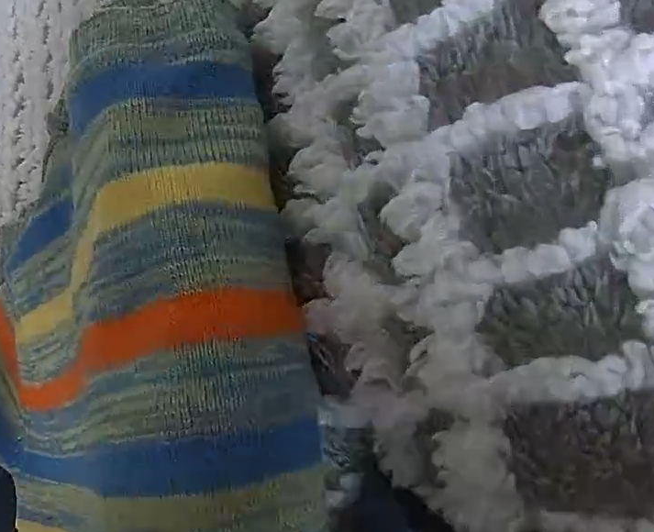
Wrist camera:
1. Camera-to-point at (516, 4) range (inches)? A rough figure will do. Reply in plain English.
It's about 3 inches away.
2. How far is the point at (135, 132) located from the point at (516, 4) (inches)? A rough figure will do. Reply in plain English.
roughly 3 inches
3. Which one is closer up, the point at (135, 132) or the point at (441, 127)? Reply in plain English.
The point at (441, 127).
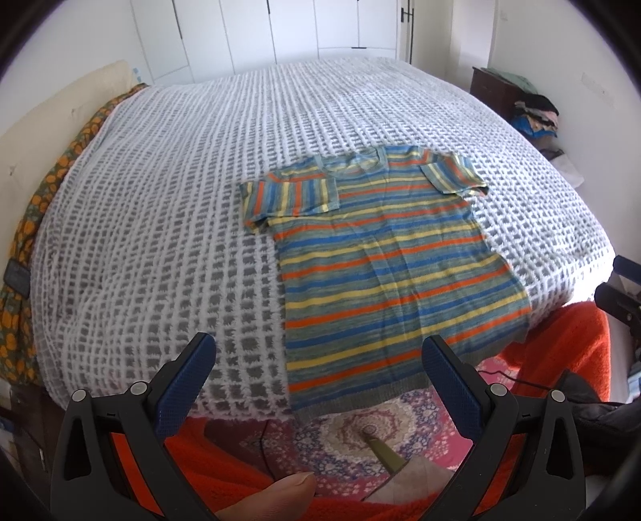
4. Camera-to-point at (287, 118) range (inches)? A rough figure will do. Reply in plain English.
It's about 28 inches away.
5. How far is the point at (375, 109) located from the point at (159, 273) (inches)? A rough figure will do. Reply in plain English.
roughly 31 inches
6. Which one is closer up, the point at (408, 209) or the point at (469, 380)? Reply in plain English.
The point at (469, 380).
